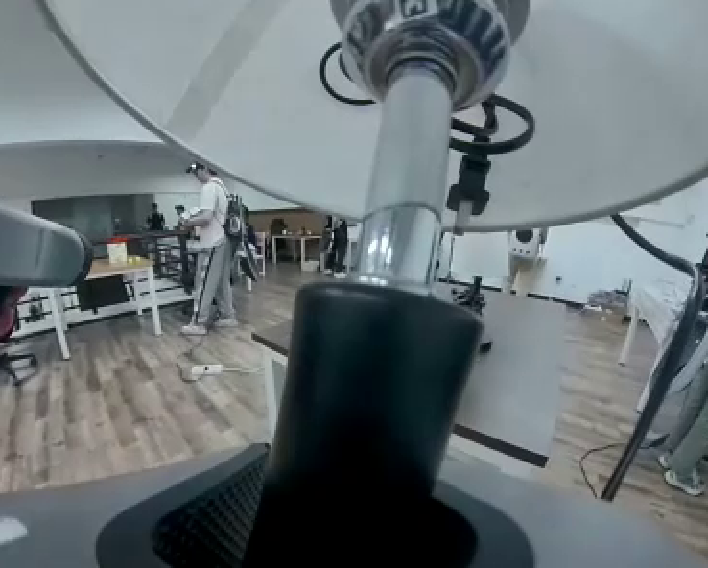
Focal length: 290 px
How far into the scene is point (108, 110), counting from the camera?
~2.314 m
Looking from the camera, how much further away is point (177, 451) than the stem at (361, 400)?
~1.050 m
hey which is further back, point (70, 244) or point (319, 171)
point (319, 171)
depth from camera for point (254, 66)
~0.130 m
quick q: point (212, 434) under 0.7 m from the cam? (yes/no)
no
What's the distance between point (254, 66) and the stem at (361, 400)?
~0.166 m
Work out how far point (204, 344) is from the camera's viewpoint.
~2.295 m
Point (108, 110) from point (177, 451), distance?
~3.535 m
